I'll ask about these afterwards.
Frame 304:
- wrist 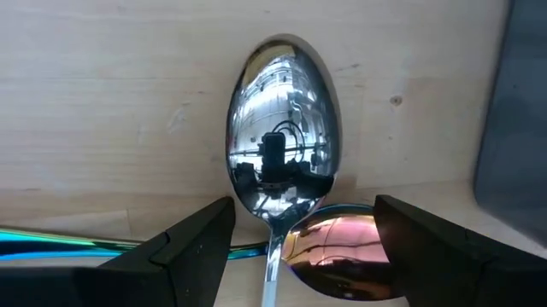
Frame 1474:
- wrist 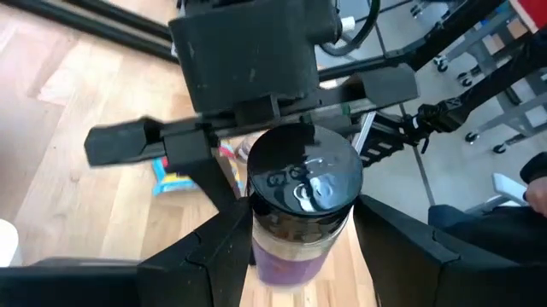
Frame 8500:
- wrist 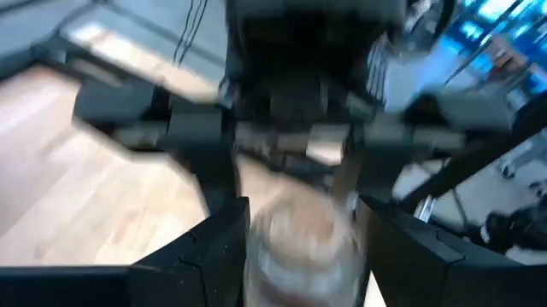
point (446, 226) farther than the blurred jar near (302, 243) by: 55.1 centimetres
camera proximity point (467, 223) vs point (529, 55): Point (467, 223)
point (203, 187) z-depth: 11.8 centimetres
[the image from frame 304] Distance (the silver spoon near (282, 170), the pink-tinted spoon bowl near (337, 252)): 4.2 centimetres
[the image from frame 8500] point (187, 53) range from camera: 218.4 centimetres
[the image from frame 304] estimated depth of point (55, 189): 9.0 centimetres
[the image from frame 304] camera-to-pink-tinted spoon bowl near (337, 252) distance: 10.8 centimetres
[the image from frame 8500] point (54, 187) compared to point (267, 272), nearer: Point (267, 272)
